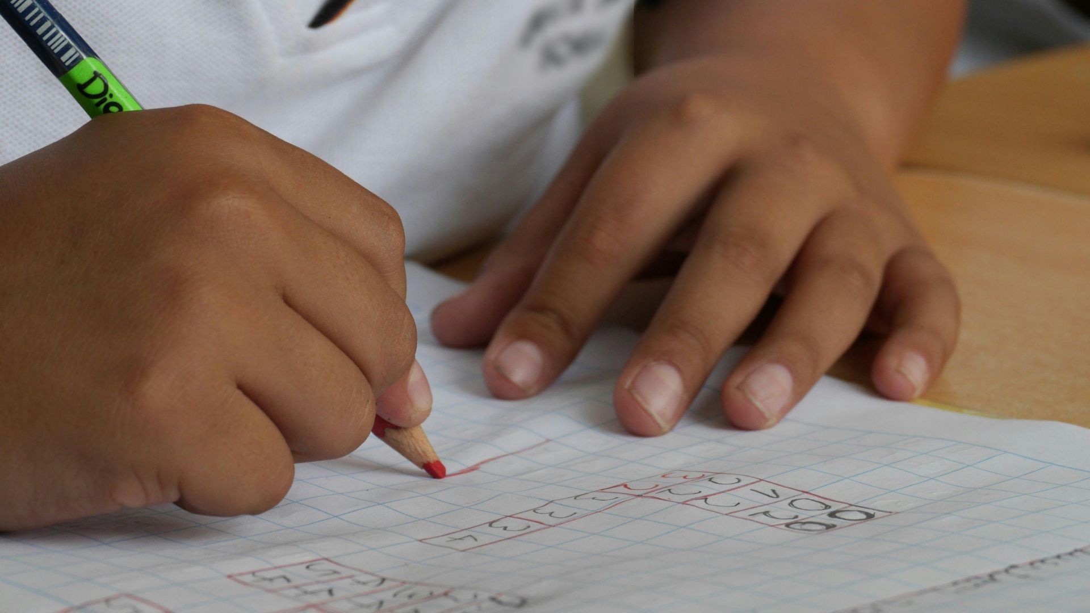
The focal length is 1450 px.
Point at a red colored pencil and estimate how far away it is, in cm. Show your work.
Location: (410, 445)
Opposite edges: (375, 420), (446, 471)
Apparent size = sqrt((446 - 375)^2 + (471 - 420)^2) = 87 px
Physical size ≈ 1.6 cm
Depth = focal length * physical size / apparent size = 1450 * 1.6 / 87 = 26.7 cm
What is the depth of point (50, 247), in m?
0.232
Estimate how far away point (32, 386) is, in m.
0.227
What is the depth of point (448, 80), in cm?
37.0
